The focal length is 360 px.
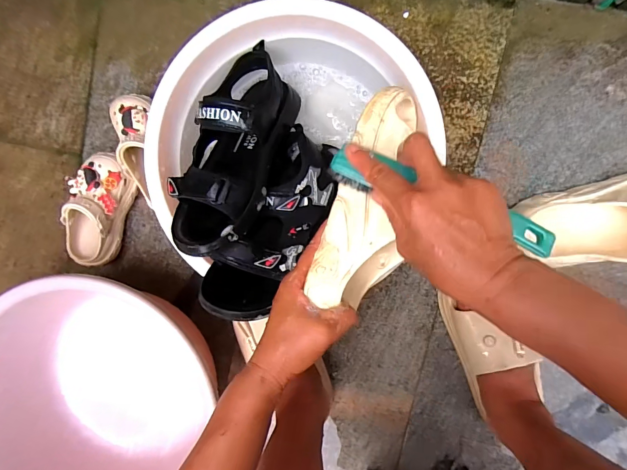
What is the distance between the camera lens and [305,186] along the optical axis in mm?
461

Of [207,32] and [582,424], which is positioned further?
[582,424]

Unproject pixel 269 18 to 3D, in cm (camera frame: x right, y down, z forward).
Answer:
(-5.1, -24.9, 41.4)

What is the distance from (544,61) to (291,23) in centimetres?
35.0

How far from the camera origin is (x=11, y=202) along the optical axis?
598 millimetres

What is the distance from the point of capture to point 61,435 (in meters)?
0.593

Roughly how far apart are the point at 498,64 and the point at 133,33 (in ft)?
1.763

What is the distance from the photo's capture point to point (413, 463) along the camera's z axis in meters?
0.571

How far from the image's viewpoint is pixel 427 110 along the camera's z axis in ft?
1.325

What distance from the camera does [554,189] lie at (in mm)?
510

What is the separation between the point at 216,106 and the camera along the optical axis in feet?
1.296

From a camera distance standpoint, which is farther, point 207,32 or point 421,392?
point 421,392

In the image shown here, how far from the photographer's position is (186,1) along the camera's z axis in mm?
529

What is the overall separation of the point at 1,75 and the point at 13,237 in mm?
264

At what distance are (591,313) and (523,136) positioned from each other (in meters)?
0.352

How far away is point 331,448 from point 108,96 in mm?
661

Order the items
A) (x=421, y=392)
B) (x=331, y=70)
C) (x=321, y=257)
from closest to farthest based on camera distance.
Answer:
(x=321, y=257), (x=331, y=70), (x=421, y=392)

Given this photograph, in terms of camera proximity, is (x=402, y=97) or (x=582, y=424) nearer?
(x=402, y=97)

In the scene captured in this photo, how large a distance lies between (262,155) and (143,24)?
12.03 inches

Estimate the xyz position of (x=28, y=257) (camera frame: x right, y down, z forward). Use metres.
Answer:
(-0.488, 0.038, 0.615)

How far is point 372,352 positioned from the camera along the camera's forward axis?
22.23 inches

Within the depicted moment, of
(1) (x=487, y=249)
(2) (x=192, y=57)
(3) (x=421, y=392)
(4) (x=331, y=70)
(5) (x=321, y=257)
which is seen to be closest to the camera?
(1) (x=487, y=249)

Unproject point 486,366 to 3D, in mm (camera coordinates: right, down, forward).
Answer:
(229, 173, 473)
